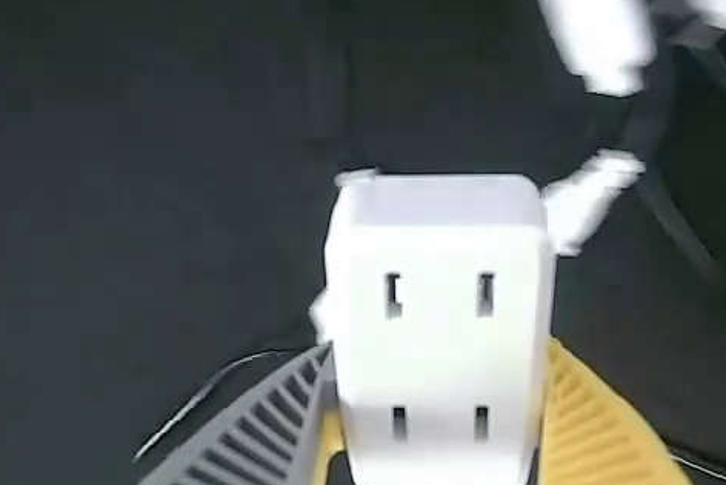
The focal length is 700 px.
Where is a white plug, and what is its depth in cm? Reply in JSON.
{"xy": [580, 199], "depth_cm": 25.5}
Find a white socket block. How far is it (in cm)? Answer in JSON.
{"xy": [440, 260], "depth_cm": 10.1}
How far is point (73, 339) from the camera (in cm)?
36.0
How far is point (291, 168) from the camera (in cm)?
30.4
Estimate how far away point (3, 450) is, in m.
0.390
